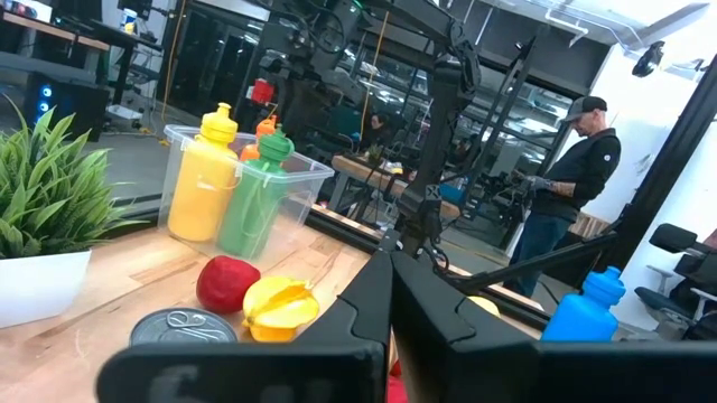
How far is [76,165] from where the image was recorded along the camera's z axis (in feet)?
0.994

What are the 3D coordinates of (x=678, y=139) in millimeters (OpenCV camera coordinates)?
(576, -119, 652)

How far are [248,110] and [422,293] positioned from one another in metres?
4.840

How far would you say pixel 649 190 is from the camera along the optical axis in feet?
2.193

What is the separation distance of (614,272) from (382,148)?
2012 millimetres

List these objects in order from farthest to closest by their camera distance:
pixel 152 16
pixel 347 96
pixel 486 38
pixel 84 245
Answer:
pixel 486 38
pixel 152 16
pixel 347 96
pixel 84 245

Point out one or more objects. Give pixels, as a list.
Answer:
- person [571,168]

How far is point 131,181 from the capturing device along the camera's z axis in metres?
2.746

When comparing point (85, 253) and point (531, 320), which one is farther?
point (531, 320)

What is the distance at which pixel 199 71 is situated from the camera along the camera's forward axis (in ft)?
15.367

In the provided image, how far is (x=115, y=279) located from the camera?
0.392 metres

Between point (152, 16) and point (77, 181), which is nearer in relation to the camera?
point (77, 181)

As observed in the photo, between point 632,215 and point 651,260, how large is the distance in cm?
413.8

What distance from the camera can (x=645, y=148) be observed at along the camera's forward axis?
4.261 m

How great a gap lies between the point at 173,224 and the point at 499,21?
4.931 metres

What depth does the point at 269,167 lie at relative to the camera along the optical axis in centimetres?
51.5

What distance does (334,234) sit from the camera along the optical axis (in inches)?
31.32

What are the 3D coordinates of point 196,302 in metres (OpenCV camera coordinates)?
(-0.186, 0.111, 0.408)
